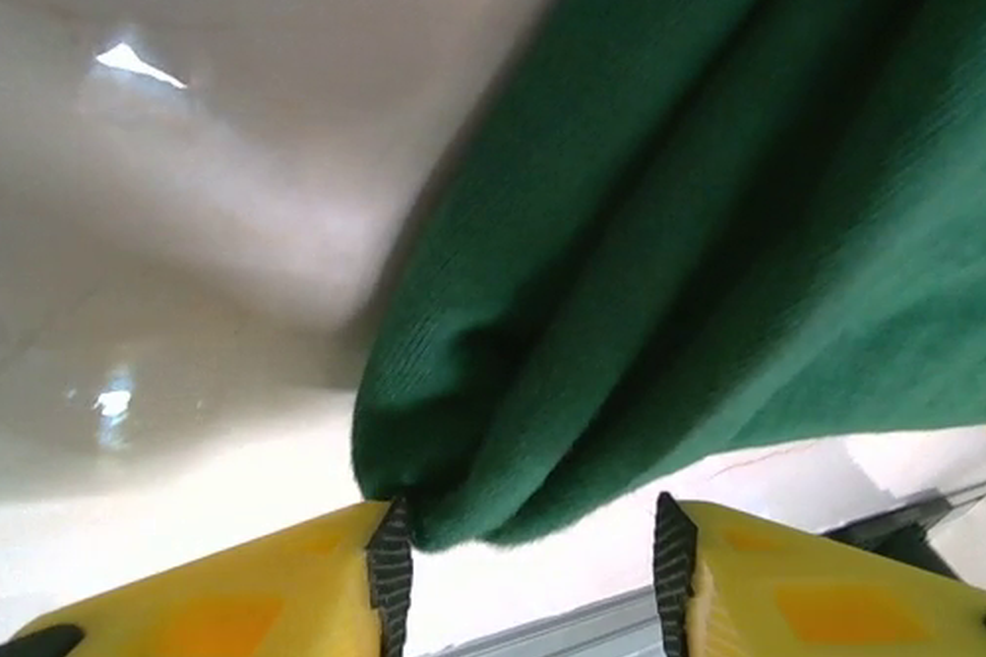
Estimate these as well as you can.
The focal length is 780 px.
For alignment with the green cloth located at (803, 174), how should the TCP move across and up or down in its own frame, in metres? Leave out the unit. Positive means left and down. -0.034, -0.039
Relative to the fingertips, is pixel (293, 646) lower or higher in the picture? lower
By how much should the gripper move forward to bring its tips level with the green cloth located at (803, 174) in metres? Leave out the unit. 0.023
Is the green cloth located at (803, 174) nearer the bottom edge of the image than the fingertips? no
